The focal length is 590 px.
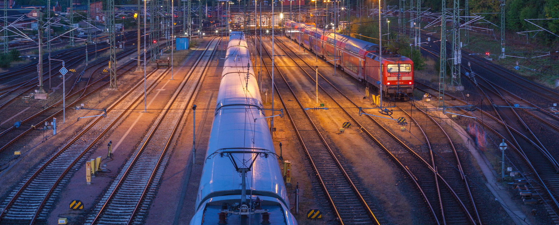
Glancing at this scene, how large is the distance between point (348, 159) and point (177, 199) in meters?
7.01

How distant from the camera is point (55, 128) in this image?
24.1 metres

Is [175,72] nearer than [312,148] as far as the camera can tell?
No

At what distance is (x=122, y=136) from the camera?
23876 mm

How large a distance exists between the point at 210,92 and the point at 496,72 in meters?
22.3

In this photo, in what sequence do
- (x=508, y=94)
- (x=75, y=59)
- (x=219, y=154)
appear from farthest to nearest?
(x=75, y=59), (x=508, y=94), (x=219, y=154)

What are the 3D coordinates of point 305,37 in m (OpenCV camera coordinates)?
(2.82, -8.44, 66.49)

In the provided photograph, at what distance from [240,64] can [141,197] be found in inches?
701

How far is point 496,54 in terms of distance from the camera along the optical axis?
57.1 meters

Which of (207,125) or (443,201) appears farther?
(207,125)

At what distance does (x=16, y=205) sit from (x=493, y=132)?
726 inches

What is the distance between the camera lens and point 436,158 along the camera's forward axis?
2072 centimetres

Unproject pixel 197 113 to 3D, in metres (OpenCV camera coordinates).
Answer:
(-4.15, 0.07, 29.36)

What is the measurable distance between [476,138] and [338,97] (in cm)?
1201

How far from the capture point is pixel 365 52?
36.8 meters

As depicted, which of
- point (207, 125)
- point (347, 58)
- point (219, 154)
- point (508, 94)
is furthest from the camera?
point (347, 58)

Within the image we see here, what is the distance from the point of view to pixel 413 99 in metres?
34.1

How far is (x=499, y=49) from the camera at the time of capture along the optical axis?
195 feet

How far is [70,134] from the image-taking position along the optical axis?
23.8m

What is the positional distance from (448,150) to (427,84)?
1776cm

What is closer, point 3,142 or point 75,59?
point 3,142

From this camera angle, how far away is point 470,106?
30398 millimetres

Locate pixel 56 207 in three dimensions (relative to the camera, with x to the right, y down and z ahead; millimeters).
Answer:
(-5959, 2527, 15276)
